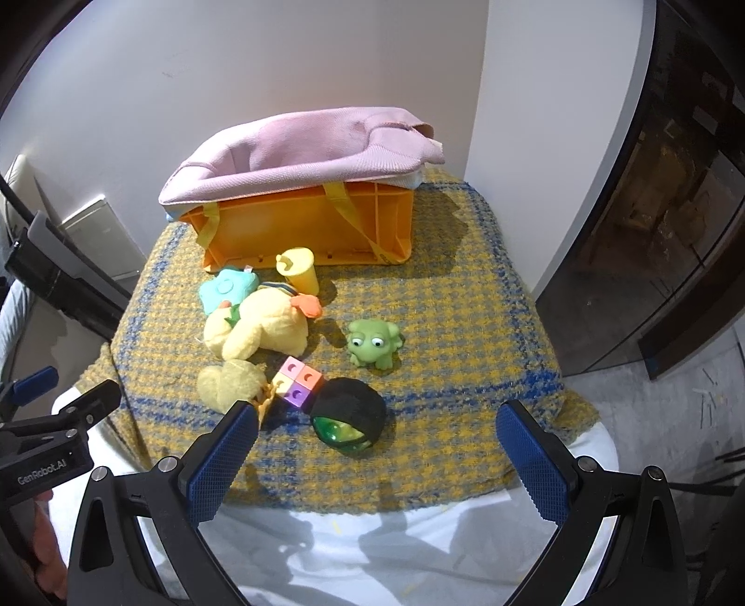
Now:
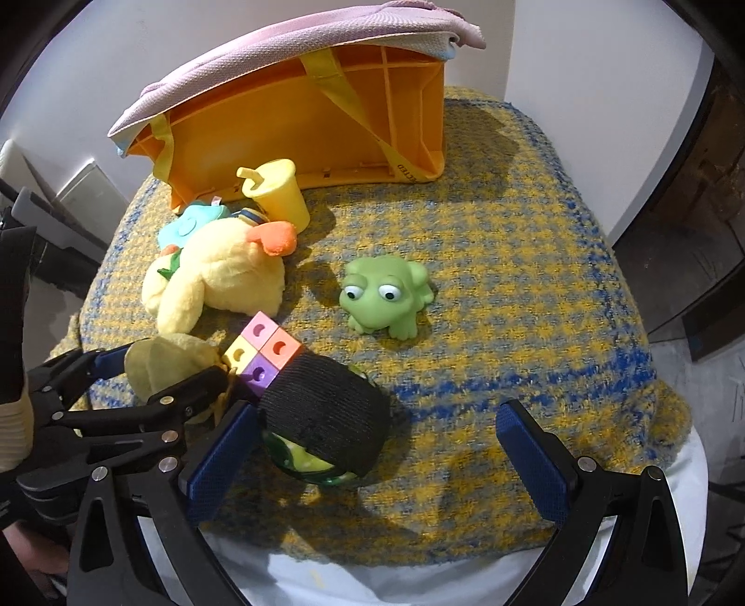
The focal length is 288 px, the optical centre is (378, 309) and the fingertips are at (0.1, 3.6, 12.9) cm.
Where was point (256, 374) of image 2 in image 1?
[294, 394]
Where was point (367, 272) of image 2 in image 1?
[364, 330]
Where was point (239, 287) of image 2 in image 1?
[285, 334]
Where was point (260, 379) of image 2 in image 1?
[297, 397]
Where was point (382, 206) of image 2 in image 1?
[368, 281]
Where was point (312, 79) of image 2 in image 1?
[329, 199]
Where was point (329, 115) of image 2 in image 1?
[336, 218]
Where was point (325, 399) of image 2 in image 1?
[361, 400]
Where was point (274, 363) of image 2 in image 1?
[305, 386]
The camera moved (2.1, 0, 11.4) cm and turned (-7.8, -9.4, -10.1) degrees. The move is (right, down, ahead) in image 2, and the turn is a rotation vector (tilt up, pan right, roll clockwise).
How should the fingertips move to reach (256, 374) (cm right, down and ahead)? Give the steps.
In image 1: (294, 394)
Lens distortion: small
Without the rotation = (294, 394) rotated by (7.8, 9.4, 10.1) degrees = (335, 340)
Parallax in x = 335 - 256 = 79 px
Pixels from centre = 335 - 378 = -43 px
Depth = (focal length · move right - pixels from centre · move ahead) / parallax = (288 · 2.1 - (-43) · 11.4) / 79 = (604.8 - (-490.2)) / 79 = 1095 / 79 = 13.9 cm
Right of the camera ≈ -6.4 cm
Down from the camera ≈ 3.4 cm
Offset = (right, down, depth) - fingertips = (-6.4, 3.4, 13.9) - (0.1, 3.6, 12.9) = (-6.5, -0.2, 1.0) cm
Between the fingers? no
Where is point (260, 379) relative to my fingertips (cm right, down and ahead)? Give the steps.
In image 1: (297, 397)
Lens distortion: small
Without the rotation = (297, 397) rotated by (7.8, 9.4, 10.1) degrees = (338, 343)
Parallax in x = 338 - 260 = 78 px
Pixels from centre = 338 - 378 = -40 px
Depth = (focal length · move right - pixels from centre · move ahead) / parallax = (288 · 2.1 - (-40) · 11.4) / 78 = (604.8 - (-456)) / 78 = 1060.8 / 78 = 13.6 cm
Right of the camera ≈ -6.1 cm
Down from the camera ≈ 3.6 cm
Offset = (right, down, depth) - fingertips = (-6.1, 3.6, 13.6) - (0.1, 3.6, 12.9) = (-6.2, 0.0, 0.7) cm
Between the fingers? no
